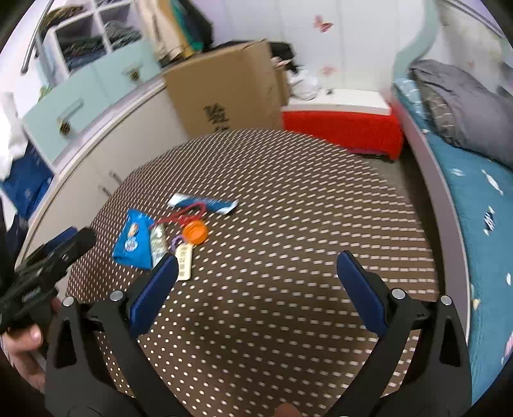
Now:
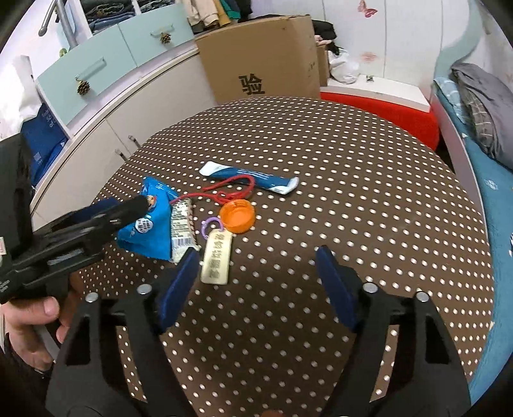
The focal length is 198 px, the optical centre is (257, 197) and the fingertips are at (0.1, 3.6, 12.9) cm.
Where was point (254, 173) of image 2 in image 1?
[206, 200]
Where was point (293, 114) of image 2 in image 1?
[247, 146]
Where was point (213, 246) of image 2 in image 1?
[179, 255]
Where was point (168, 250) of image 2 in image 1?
[150, 262]
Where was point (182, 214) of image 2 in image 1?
[157, 235]
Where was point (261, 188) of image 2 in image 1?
[210, 211]
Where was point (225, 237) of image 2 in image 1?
[187, 248]
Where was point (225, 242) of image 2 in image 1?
[187, 252]
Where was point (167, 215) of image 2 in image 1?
[147, 237]
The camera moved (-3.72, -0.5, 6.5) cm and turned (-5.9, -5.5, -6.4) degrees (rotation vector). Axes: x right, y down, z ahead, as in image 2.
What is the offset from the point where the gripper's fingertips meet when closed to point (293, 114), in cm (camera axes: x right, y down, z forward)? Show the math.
Match in image 1: (247, 146)
Lens distortion: too large to triangulate
Depth by eye ≈ 26.2 cm
Right of the camera ≈ 5.2 cm
Down from the camera ≈ -11.8 cm
From the fingertips = (right, down, depth) - fingertips = (5.2, -11.8, 26.2) - (0.1, 3.6, 12.9) = (5.1, -15.4, 13.3) cm
Is that point where the fingertips would close? no
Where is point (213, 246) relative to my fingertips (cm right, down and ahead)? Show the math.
Match in image 1: (179, 255)
Lens distortion: too large to triangulate
Depth by eye ≈ 15.4 cm
Right of the camera ≈ -3.6 cm
Down from the camera ≈ 3.9 cm
From the fingertips = (right, down, depth) - fingertips = (-3.6, 3.9, 15.4) - (0.1, 3.6, 12.9) = (-3.7, 0.3, 2.5) cm
Is that point where the fingertips would close? no
